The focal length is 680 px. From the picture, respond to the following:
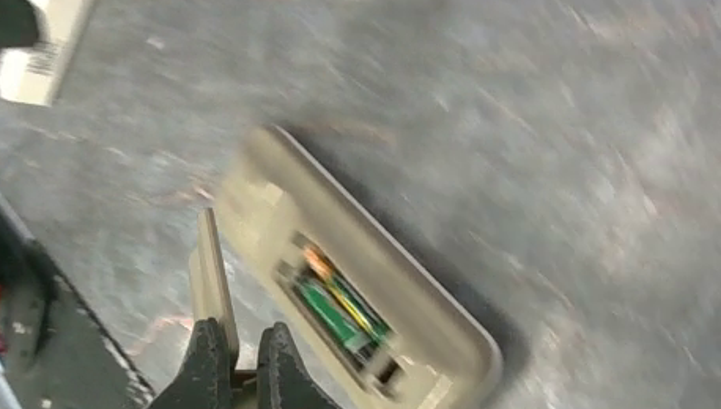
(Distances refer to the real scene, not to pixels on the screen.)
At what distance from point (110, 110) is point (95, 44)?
44 mm

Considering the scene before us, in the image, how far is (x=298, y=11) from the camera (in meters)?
0.269

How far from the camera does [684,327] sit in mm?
177

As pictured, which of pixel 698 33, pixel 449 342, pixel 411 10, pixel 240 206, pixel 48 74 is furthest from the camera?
pixel 48 74

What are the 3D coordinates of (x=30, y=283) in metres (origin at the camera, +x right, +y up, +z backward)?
(-0.217, -0.052, -0.419)

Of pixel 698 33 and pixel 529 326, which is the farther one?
pixel 529 326

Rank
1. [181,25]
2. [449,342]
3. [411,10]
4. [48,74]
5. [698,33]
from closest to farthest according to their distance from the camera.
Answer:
[698,33]
[449,342]
[411,10]
[181,25]
[48,74]

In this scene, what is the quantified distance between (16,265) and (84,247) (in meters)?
0.086

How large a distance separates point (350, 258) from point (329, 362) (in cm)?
3.6

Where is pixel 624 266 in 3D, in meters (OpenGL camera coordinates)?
(0.067, -0.017, -0.186)

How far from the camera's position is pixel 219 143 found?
0.987 feet

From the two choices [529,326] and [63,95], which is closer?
[529,326]

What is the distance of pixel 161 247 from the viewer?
0.331 m

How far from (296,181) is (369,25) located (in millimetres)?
60

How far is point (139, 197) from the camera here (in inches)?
13.61

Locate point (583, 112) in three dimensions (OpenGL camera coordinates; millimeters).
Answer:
(58, 24, -195)

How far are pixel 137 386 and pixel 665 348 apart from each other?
26.2 centimetres

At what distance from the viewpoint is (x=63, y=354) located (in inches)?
15.75

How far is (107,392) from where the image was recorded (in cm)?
36.5

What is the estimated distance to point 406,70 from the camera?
0.234 meters

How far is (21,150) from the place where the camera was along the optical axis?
0.453 metres

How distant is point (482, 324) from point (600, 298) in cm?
3.7

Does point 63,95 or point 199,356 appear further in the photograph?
point 63,95
